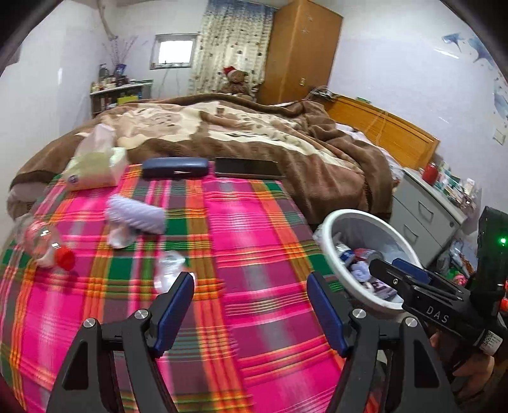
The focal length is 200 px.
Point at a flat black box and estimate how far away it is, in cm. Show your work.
Location: (248, 168)
Edge pixels: (214, 166), (280, 171)
Size in the image = sqrt((280 - 214)^2 + (171 - 166)^2) = 66 px
True size: about 15.3 cm
Depth = focal length * true size / size in the image = 200 * 15.3 / 66 = 46.4 cm
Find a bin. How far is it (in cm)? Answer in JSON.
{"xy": [329, 245], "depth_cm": 28.6}
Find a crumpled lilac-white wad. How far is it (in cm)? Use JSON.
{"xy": [136, 216], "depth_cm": 23.6}
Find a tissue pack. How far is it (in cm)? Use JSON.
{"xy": [95, 165], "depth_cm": 27.9}
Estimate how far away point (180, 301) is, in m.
0.09
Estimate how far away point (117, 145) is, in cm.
55.1
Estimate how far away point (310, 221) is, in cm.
70.5
